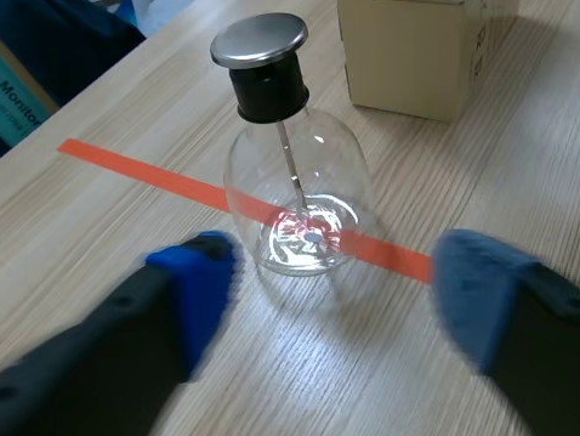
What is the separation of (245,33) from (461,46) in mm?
179

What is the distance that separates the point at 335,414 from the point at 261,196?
0.129 meters

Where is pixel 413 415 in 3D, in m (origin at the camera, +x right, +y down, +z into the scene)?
(0.066, 0.105, 0.249)

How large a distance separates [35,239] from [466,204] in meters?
0.358

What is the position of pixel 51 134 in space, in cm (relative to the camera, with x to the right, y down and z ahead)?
(-26.4, -9.3, 53.3)

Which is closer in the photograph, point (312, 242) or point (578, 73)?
point (312, 242)

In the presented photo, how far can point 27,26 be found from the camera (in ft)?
1.851

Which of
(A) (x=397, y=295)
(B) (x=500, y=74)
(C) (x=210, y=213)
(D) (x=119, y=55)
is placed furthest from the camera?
(D) (x=119, y=55)

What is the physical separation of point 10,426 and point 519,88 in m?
0.427

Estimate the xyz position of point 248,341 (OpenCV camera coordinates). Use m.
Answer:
(-0.027, 0.079, 0.302)

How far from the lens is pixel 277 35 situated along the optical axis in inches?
9.10

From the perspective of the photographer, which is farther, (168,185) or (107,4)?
(107,4)

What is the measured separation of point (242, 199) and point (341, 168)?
62mm

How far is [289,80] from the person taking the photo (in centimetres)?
24.3

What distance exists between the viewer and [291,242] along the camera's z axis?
0.979ft

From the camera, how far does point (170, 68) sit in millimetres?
558

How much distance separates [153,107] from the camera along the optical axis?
20.17 inches

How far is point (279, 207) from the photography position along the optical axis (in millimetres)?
281

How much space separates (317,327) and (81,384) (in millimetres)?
228

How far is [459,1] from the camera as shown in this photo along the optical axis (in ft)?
1.044

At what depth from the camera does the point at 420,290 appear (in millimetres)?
296

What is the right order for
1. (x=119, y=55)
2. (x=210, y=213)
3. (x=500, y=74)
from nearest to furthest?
(x=210, y=213) → (x=500, y=74) → (x=119, y=55)

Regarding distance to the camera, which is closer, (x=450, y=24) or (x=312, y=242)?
(x=312, y=242)
